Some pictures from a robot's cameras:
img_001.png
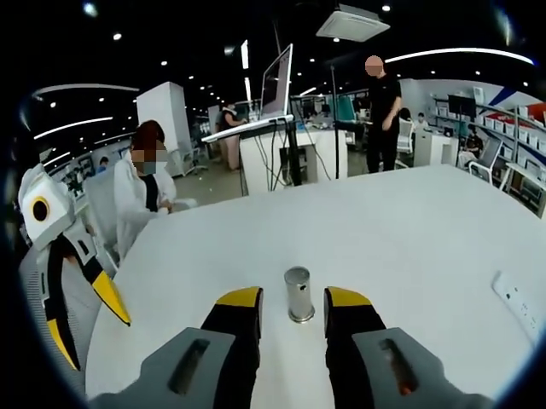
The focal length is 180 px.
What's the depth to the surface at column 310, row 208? about 35.1 cm
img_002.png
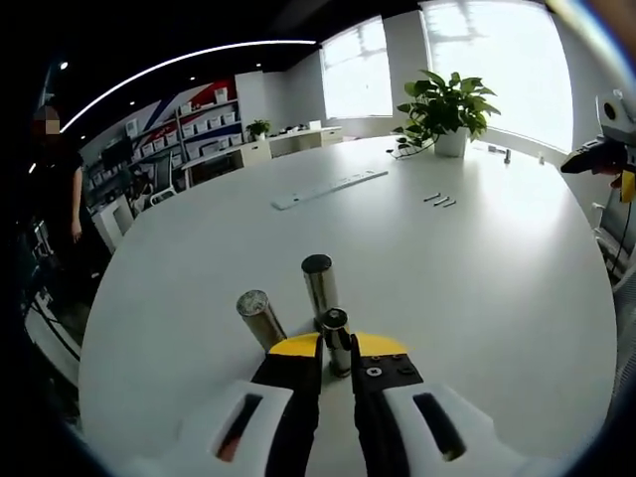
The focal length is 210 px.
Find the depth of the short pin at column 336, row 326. about 9.7 cm
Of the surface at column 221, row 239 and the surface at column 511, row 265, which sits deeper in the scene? the surface at column 221, row 239
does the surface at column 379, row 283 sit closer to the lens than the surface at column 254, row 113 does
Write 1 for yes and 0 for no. 1
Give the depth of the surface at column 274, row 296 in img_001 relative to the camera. about 18.4 cm
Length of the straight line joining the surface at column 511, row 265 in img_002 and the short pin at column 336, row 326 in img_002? about 23.5 cm
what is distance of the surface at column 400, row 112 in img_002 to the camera about 249.1 cm
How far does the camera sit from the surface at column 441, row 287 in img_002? about 18.2 cm
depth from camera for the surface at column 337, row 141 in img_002 about 307.8 cm
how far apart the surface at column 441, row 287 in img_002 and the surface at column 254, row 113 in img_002 about 556.9 cm
